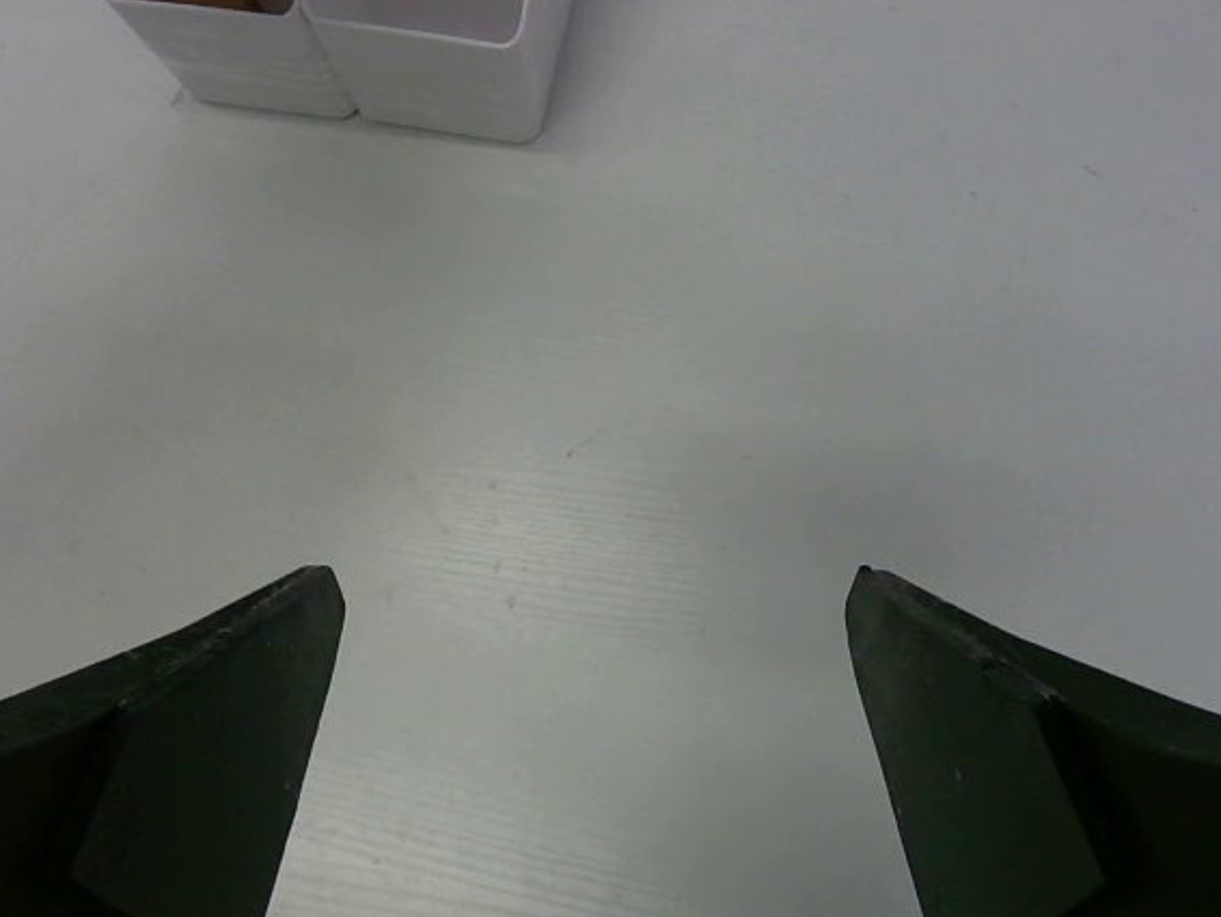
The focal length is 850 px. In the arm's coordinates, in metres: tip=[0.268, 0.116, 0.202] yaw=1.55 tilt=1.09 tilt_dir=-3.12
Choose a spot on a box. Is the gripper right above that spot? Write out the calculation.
Box: pixel (434, 50)
Spot straight below the gripper: (634, 632)
Gap right in the picture ≈ -0.077 m
Gap up in the picture ≈ 0.232 m
Picture right, in the arm's axes = (cos(yaw), sin(yaw)) = (cos(1.55), sin(1.55)) = (0.021, 1.000)
Picture up, in the arm's axes = (-sin(yaw), cos(yaw)) = (-1.000, 0.021)
Move = gap right * picture right + gap up * picture up = -0.077 * (0.021, 1.000) + 0.232 * (-1.000, 0.021) = (-0.234, -0.072) m
Goal = tip + move = (0.268, 0.116) + (-0.234, -0.072) = (0.034, 0.044) m
Length of the move = sqrt((-0.234)^2 + (-0.072)^2) = 0.245 m
Lined up (within 0.02 m)? 0.245 >= 0.02, so no
